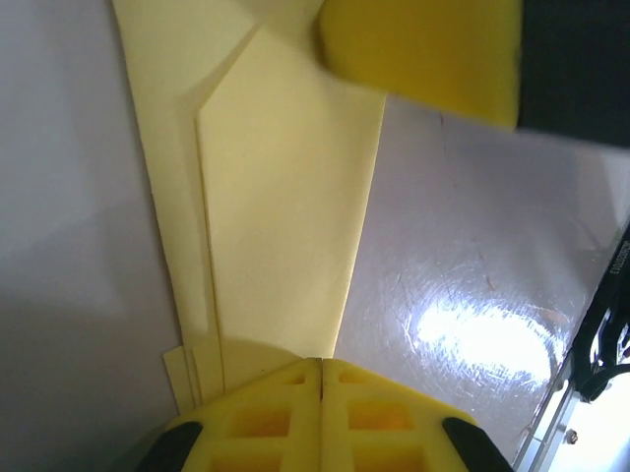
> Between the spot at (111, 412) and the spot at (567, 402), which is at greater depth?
The spot at (567, 402)
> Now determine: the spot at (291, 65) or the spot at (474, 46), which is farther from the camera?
The spot at (291, 65)
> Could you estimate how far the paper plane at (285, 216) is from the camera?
About 82 mm
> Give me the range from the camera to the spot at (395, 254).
About 111 mm
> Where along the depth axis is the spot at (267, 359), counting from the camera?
About 84 mm
